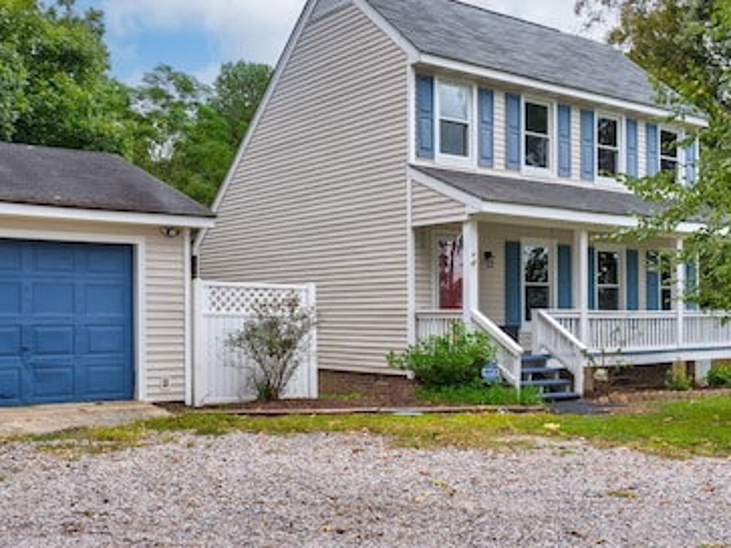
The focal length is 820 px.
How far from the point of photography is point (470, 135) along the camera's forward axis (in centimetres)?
1493

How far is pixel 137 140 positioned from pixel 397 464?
29.1 m

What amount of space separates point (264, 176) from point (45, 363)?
26.6 ft

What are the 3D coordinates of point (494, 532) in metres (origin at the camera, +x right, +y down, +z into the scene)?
(0.77, 1.55, 4.83)

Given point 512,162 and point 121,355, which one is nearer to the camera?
point 121,355

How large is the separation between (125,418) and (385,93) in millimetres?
7519

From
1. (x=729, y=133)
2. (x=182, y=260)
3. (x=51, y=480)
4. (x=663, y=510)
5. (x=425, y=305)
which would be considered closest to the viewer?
(x=663, y=510)

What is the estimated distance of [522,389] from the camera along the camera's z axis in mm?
12040

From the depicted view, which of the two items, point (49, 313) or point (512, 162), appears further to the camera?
point (512, 162)

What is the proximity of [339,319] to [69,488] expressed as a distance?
9.53m

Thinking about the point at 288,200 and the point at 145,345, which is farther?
the point at 288,200

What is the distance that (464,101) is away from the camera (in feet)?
49.1

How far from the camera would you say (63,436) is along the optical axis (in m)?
8.89

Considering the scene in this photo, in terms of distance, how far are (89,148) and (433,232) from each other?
11659 mm

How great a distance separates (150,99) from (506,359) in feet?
95.7

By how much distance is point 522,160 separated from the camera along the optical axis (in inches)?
610

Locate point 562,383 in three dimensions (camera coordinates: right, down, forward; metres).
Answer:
(3.19, 1.77, 13.02)

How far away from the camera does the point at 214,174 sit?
118 ft

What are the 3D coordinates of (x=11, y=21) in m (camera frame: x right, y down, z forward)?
(-9.21, -6.61, 22.82)

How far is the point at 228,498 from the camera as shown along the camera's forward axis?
19.4 feet

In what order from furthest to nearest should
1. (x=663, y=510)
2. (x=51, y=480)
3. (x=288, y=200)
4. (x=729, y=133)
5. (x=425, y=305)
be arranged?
(x=288, y=200) > (x=425, y=305) > (x=729, y=133) > (x=51, y=480) > (x=663, y=510)

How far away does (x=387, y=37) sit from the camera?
48.5 ft

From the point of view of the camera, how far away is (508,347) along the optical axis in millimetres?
12302
